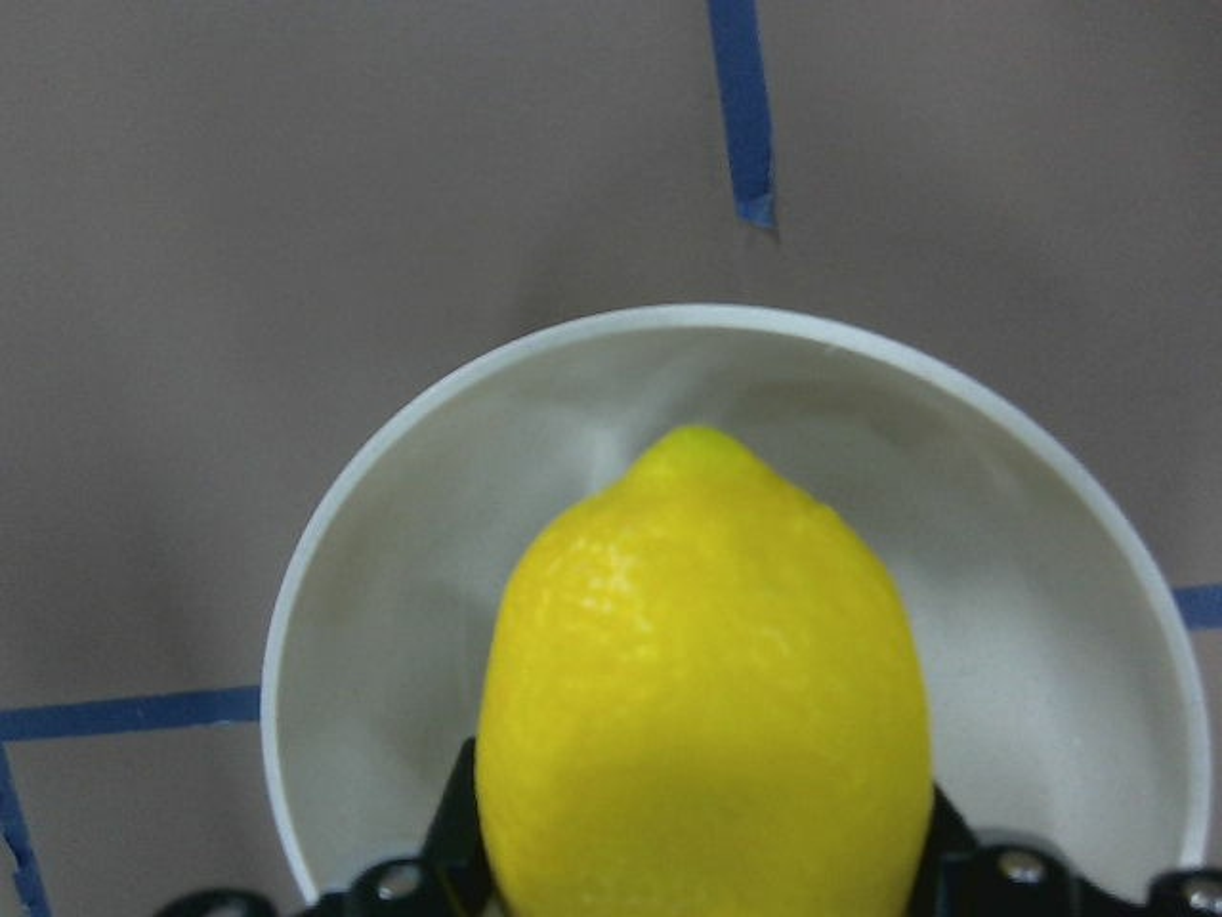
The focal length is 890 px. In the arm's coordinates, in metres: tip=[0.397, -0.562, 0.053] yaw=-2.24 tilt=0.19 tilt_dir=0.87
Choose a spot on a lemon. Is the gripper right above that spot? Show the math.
Lemon: pixel (701, 746)
Where the gripper would land: (706, 674)
Offset right in the picture: about 0.008 m
Offset up in the picture: about 0.024 m (measured parallel to the ground, though from here the point appears below the landing spot)
Picture right, in the arm's axes = (cos(yaw), sin(yaw)) = (cos(-2.24), sin(-2.24)) = (-0.620, -0.784)
Picture up, in the arm's axes = (-sin(yaw), cos(yaw)) = (0.784, -0.620)
Move = offset right * picture right + offset up * picture up = 0.008 * (-0.620, -0.784) + 0.024 * (0.784, -0.620) = (0.014, -0.021) m
New position = tip + move = (0.397, -0.562) + (0.014, -0.021) = (0.411, -0.583) m
Distance to move = sqrt(0.014^2 + (-0.021)^2) = 0.025 m
Lined up (within 0.02 m)? 0.025 >= 0.02, so no
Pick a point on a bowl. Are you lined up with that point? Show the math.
Bowl: pixel (1072, 740)
Where the gripper would land: (706, 674)
Offset right in the picture: about 0.074 m
Offset up in the picture: about 0.000 m
Picture right, in the arm's axes = (cos(yaw), sin(yaw)) = (cos(-2.24), sin(-2.24)) = (-0.620, -0.784)
Picture up, in the arm's axes = (-sin(yaw), cos(yaw)) = (0.784, -0.620)
Move = offset right * picture right + offset up * picture up = 0.074 * (-0.620, -0.784) + 0.000 * (0.784, -0.620) = (-0.046, -0.058) m
New position = tip + move = (0.397, -0.562) + (-0.046, -0.058) = (0.351, -0.620) m
Distance to move = sqrt((-0.046)^2 + (-0.058)^2) = 0.074 m
Lined up (within 0.02 m)? 0.074 >= 0.02, so no
